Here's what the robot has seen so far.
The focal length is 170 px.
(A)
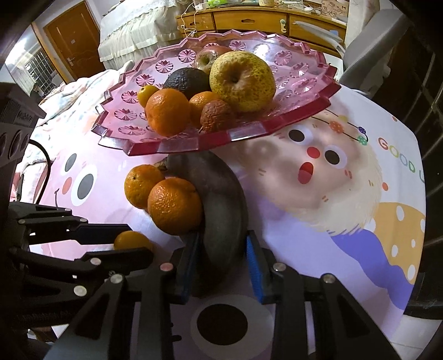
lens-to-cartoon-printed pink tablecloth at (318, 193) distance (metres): 0.136
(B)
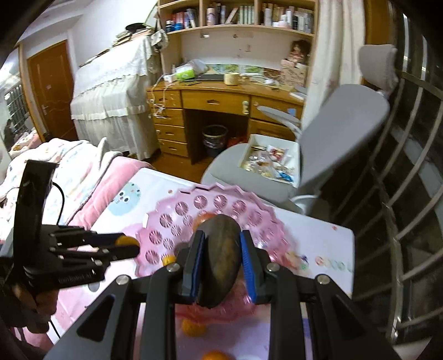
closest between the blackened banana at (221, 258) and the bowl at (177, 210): blackened banana
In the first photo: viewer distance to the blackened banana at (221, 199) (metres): 0.119
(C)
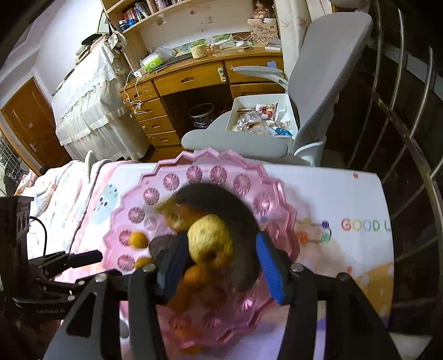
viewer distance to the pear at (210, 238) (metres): 0.178
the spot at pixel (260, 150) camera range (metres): 0.327
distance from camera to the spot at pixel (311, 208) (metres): 0.244
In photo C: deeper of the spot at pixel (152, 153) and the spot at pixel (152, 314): spot at pixel (152, 153)
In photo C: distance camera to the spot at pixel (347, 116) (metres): 0.498
